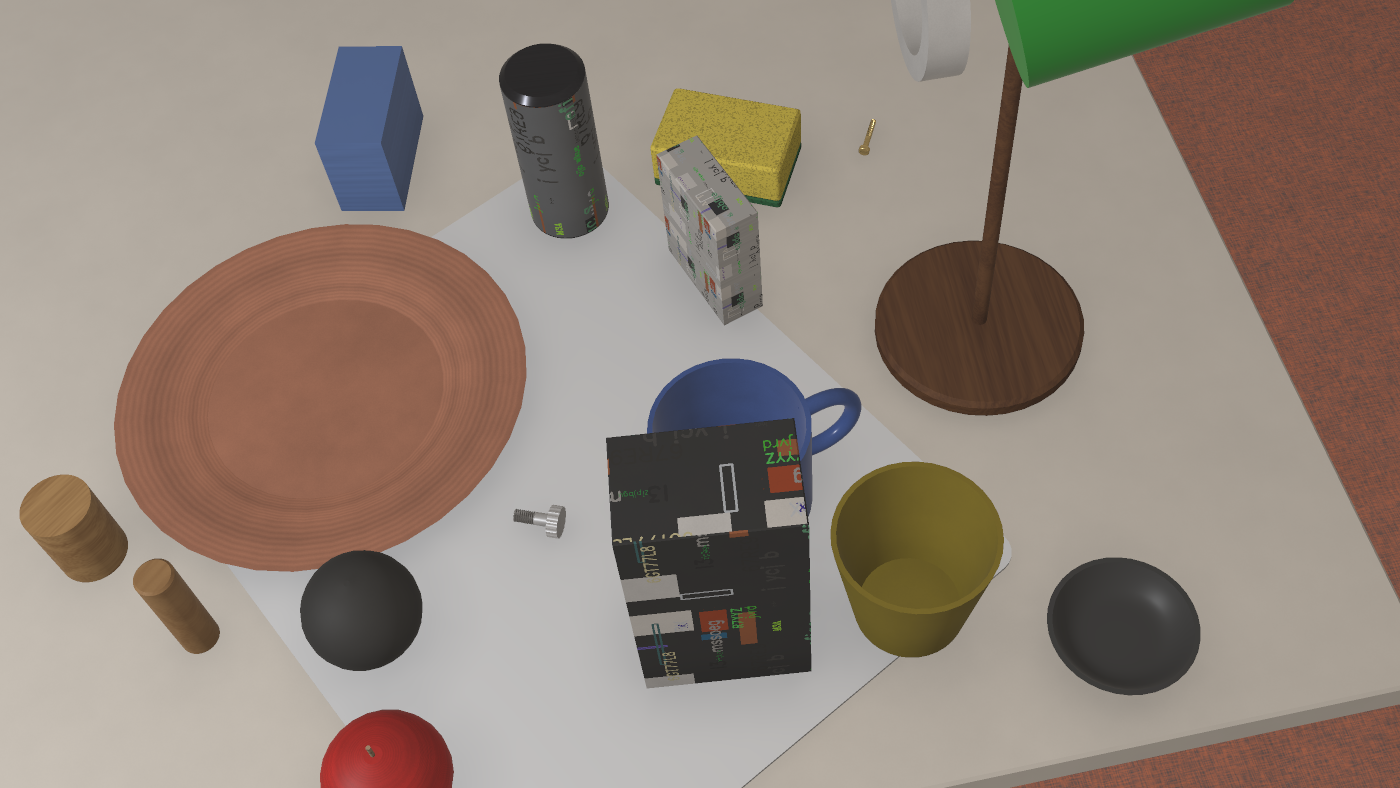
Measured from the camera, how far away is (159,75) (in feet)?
3.819

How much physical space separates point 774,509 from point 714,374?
18.3cm

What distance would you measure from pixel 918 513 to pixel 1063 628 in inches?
4.02

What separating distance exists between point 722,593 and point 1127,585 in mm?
250

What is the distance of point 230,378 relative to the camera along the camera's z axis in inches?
39.38

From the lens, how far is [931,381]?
3.133 feet

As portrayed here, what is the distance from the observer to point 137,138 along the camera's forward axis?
3.708ft

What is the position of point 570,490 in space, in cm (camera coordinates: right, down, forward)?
(-7.8, 5.8, 94.3)

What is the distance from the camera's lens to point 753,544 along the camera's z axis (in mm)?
737

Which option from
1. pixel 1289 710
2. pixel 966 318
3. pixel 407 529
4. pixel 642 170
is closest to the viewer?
pixel 1289 710

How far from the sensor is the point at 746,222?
93.1 cm

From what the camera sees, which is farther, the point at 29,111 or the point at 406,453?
the point at 29,111

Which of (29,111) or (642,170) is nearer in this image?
(642,170)

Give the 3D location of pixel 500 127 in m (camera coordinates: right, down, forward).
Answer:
(-0.142, -0.189, 1.113)

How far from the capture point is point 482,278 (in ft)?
3.337

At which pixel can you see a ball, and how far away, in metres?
(361, 610), 0.839 metres

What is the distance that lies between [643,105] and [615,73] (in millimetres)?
39

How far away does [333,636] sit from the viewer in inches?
33.09
